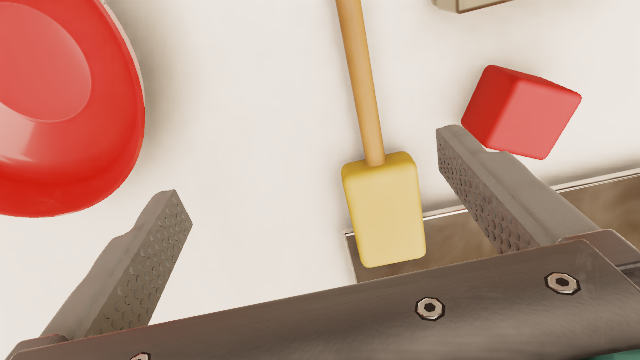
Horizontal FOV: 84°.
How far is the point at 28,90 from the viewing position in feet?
0.841

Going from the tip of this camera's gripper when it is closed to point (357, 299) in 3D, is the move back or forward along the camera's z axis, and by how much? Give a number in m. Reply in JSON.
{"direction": "back", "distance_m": 0.091}

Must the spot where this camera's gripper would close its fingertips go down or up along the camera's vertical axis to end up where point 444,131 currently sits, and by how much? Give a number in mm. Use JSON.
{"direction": "up", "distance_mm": 18}

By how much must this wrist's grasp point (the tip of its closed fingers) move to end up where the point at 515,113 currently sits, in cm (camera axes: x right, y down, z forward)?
(13.3, -4.3, 8.0)

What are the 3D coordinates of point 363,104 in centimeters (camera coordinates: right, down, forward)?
(3.1, -5.4, 25.5)

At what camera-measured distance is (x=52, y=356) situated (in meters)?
0.067

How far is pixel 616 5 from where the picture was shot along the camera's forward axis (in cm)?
24.9

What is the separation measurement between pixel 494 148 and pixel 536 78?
57 millimetres

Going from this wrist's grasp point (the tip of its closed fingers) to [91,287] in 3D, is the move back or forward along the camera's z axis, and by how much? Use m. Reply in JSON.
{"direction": "back", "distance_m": 0.049}

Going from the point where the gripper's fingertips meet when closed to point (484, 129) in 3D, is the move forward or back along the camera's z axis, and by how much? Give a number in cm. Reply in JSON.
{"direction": "forward", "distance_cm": 9.5}

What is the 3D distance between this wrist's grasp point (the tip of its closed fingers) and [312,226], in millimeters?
187

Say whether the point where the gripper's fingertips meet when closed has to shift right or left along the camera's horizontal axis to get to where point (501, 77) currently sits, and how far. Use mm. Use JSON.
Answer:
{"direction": "right", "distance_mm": 128}

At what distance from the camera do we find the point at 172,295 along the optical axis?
1.220 ft

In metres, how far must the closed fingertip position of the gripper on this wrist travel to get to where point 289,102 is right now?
0.137

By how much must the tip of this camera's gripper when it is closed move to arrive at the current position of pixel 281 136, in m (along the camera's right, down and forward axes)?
(-0.026, -0.035, 0.136)

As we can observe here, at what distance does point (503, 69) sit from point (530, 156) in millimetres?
64

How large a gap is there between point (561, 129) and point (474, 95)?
62 mm

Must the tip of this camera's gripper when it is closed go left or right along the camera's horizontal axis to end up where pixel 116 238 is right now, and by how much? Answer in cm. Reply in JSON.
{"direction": "left", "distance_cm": 6.6}

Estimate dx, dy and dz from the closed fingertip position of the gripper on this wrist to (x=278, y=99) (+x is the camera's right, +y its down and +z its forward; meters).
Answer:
(-0.026, -0.061, 0.121)

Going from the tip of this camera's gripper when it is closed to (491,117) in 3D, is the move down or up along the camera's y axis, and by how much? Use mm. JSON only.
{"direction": "up", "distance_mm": 42}
